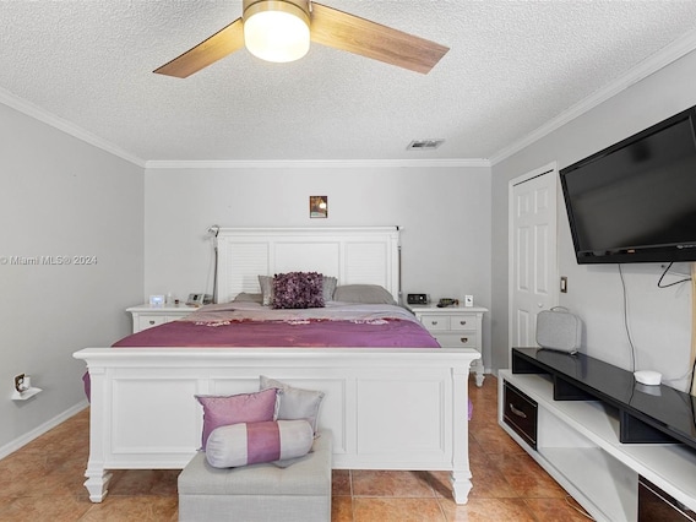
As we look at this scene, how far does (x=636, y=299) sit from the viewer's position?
7.58ft

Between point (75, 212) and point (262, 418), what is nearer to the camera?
point (262, 418)

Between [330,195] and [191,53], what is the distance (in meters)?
2.81

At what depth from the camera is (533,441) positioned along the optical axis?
2.51 m

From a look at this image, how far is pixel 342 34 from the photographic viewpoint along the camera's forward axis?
4.87ft

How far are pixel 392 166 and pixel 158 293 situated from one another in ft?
10.1

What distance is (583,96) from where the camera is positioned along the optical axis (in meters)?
2.71

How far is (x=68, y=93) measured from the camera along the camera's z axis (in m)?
2.54

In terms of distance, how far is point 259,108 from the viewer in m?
2.84

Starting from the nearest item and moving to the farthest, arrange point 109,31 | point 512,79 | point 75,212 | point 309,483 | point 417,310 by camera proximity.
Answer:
point 309,483, point 109,31, point 512,79, point 75,212, point 417,310

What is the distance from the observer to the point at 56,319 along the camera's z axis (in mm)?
2987

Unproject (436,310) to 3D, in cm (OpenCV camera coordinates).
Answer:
(91, 51, 393)

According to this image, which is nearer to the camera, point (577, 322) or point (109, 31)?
point (109, 31)

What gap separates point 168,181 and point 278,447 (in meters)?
3.68

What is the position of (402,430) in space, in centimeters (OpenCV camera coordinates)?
(29, 91, 205)

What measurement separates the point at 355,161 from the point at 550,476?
3341mm

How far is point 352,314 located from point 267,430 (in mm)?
1693

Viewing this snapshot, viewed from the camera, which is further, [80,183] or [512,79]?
[80,183]

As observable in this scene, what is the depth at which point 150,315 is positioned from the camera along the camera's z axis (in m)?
3.83

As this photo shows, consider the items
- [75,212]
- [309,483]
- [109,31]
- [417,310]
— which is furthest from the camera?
[417,310]

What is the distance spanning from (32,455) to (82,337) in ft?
3.45

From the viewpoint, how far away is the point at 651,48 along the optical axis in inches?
83.6

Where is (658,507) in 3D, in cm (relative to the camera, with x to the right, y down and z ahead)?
(127, 101, 161)
